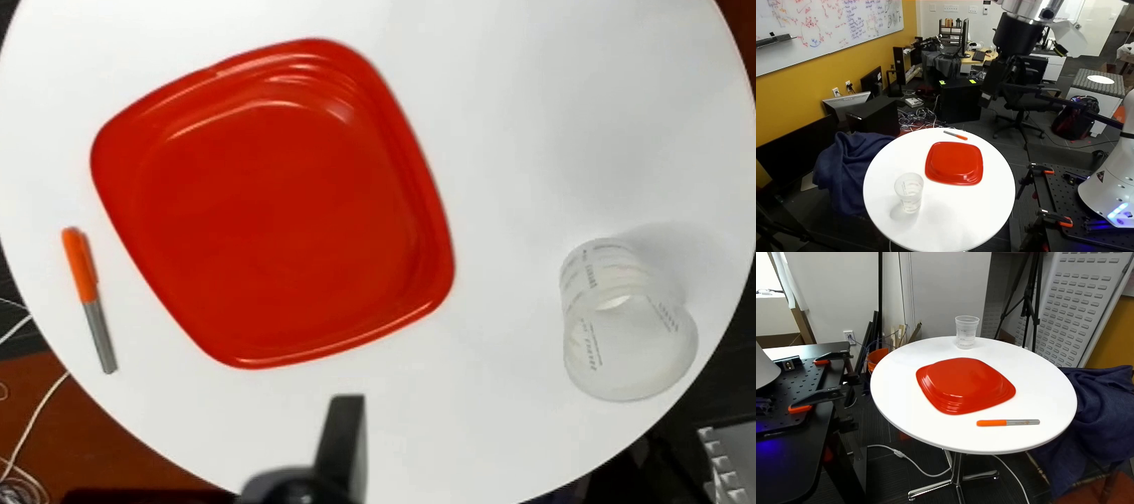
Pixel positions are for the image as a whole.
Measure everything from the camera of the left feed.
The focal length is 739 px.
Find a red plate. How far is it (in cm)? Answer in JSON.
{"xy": [277, 207], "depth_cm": 57.5}
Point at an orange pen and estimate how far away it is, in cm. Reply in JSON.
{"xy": [88, 300], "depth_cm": 63.5}
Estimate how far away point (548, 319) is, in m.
0.651
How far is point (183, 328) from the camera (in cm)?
63.8
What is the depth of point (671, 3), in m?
0.505
